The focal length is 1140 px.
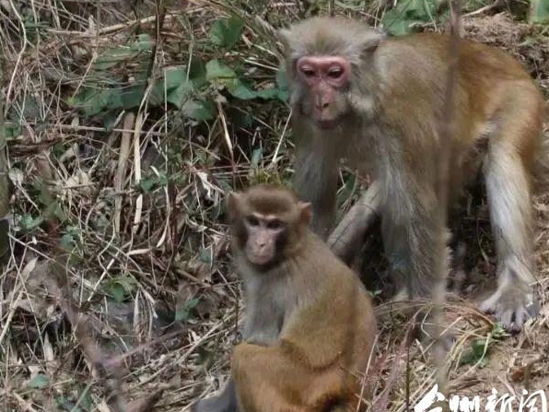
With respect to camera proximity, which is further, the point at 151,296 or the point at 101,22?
the point at 101,22

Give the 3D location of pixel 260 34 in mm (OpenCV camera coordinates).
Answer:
(-119, -1424, 9461)

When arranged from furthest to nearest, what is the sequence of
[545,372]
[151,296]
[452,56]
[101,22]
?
1. [101,22]
2. [151,296]
3. [545,372]
4. [452,56]

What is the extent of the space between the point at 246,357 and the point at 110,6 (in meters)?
4.67

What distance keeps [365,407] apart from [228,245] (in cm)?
233

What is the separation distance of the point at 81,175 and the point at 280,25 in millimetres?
2200

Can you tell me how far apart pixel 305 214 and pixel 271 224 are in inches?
8.7

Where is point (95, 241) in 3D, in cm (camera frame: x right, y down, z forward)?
(-136, 27, 868)

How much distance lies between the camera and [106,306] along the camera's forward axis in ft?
27.8

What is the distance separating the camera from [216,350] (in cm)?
797

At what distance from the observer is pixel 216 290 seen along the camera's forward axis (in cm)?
855

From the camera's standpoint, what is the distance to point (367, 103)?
24.4 ft

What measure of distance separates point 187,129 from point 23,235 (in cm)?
157

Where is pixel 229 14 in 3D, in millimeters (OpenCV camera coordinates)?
(-372, -1594, 9469)

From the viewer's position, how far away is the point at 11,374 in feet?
26.7

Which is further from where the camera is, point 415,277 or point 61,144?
point 61,144

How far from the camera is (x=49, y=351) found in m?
8.31

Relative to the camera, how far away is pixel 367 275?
28.9ft

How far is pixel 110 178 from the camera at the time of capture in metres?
9.16

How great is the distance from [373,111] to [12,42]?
3663 mm

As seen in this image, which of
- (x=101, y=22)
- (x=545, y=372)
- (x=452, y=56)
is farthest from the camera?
(x=101, y=22)

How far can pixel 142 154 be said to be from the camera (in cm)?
921
